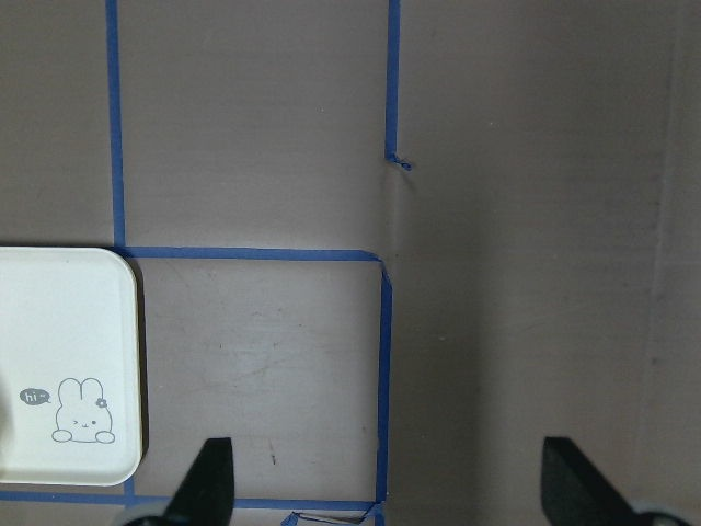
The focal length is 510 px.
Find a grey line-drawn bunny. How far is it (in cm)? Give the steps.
Location: (83, 419)
Opposite edges: (83, 441), (85, 379)
Size in the image = √((85 - 83)² + (441 - 379)²) = 62 px
True size ≈ 6.1 cm
Depth = focal length × true size / size in the image = 510 × 6.1 / 62 = 50.2 cm
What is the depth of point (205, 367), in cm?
47.1
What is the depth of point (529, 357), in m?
0.464
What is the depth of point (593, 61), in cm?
43.0
